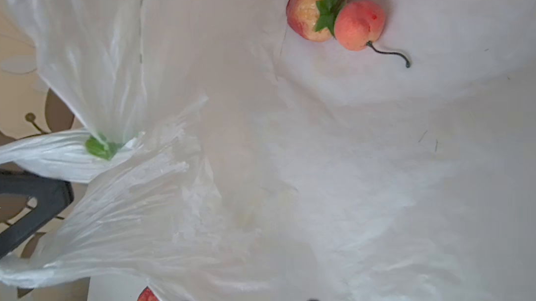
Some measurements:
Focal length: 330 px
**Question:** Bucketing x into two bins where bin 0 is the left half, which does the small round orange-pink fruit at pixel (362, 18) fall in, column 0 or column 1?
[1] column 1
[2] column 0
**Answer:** 1

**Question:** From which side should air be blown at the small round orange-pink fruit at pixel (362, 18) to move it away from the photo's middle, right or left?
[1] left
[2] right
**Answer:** 1

